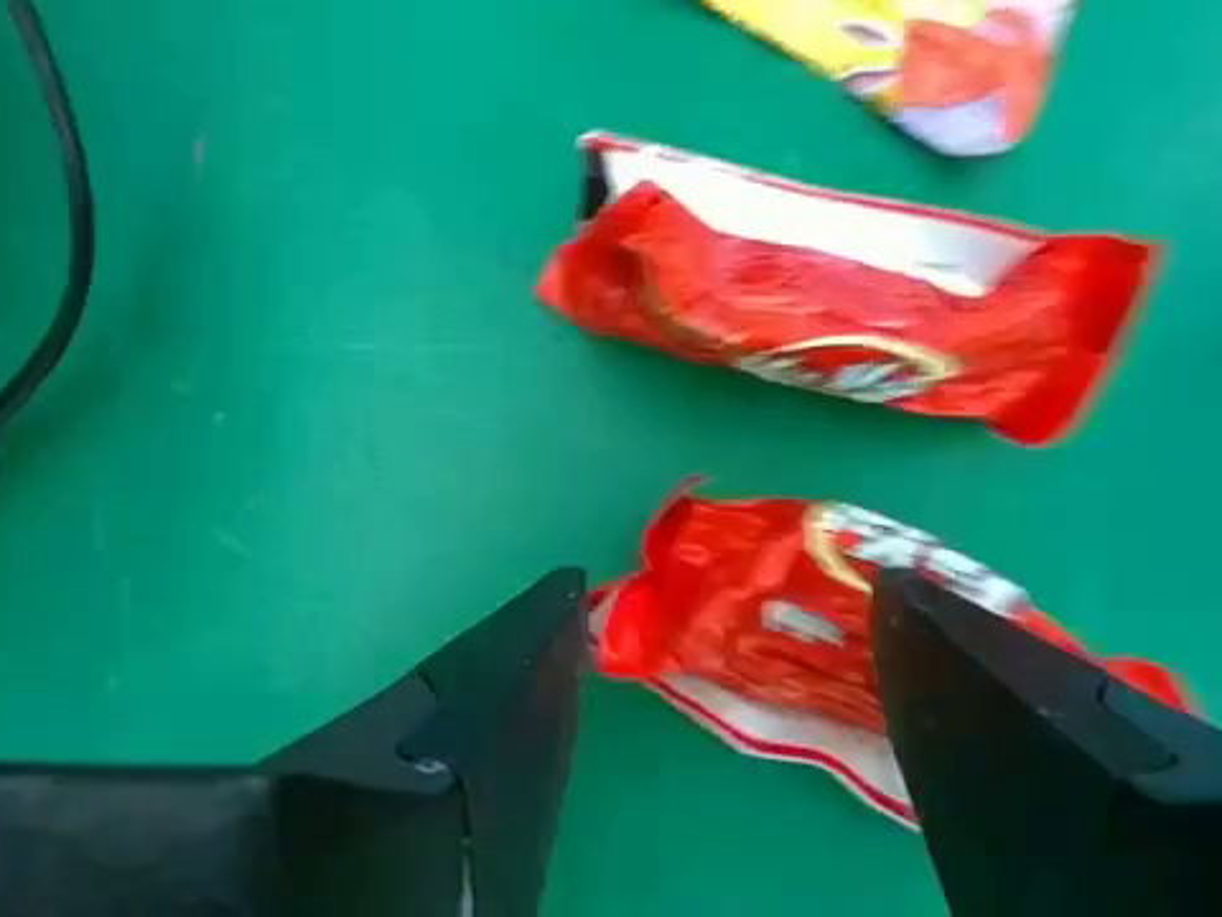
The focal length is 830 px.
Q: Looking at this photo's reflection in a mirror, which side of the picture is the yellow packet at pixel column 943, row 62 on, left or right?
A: left
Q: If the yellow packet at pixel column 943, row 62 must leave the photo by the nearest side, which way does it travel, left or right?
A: right
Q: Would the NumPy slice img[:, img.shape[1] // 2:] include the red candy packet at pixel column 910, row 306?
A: yes
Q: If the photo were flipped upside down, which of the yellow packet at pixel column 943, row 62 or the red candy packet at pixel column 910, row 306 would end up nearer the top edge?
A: the red candy packet
